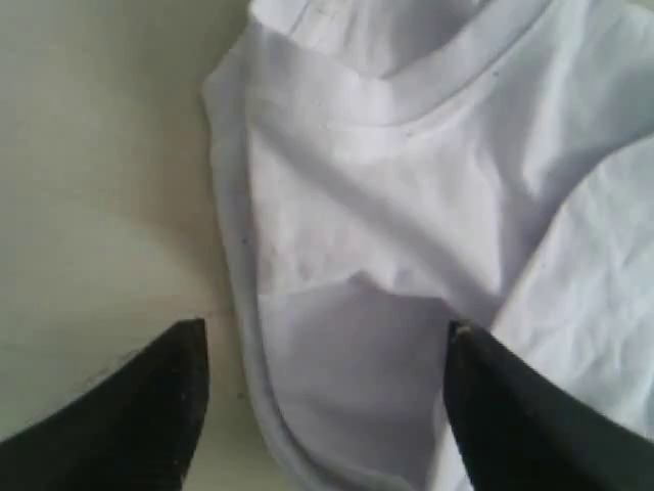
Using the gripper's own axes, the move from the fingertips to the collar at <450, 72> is 0.040 m right, 0.060 m up and 0.075 m forward.
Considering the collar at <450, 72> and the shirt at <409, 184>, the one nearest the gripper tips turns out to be the shirt.
